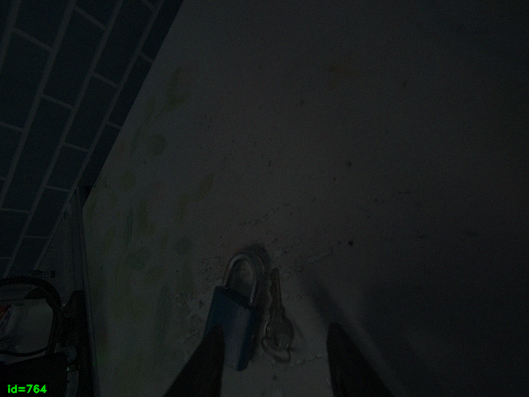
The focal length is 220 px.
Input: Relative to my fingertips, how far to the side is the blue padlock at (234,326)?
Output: left 2.1 centimetres
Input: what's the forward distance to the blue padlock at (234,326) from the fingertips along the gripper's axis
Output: approx. 2.9 centimetres
